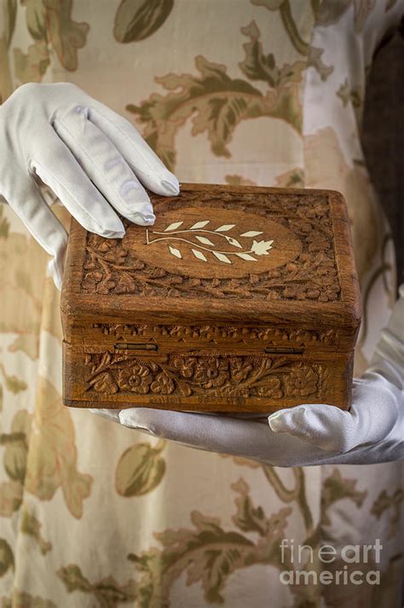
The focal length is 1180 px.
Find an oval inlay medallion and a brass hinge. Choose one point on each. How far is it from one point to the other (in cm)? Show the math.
Oval inlay medallion: pixel (214, 243), depth: about 73.5 cm
Brass hinge: pixel (135, 346), depth: about 70.5 cm
Gap in the image plane: about 7.9 cm
Depth gap = 73.5 - 70.5 = 3.0 cm
Straight-line distance = sqrt(gap in the image plane^2 + depth gap^2) = sqrt(7.9^2 + 3.0^2) = 8.5 cm
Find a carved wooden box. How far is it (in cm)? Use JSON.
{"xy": [215, 304], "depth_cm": 68.6}
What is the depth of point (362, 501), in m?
0.901
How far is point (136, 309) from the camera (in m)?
0.684
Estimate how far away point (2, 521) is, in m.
0.919
